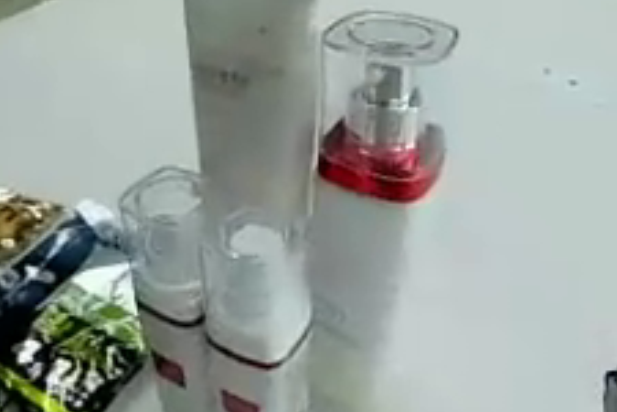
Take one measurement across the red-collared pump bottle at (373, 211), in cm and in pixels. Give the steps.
True size ~ 3.6 cm
Edge pixels: (315, 206), (424, 216)
Size in pixels = sqrt((424 - 315)**2 + (216 - 206)**2) = 109 px
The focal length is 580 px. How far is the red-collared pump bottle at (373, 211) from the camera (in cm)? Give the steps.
Distance = focal length * true size / size in pixels = 580 * 3.6 / 109 = 19.2 cm
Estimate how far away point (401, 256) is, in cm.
18.7
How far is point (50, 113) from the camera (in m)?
0.495
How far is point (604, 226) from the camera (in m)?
0.336
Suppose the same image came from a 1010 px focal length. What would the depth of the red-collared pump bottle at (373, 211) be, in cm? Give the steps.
Distance = focal length * true size / size in pixels = 1010 * 3.6 / 109 = 33.4 cm
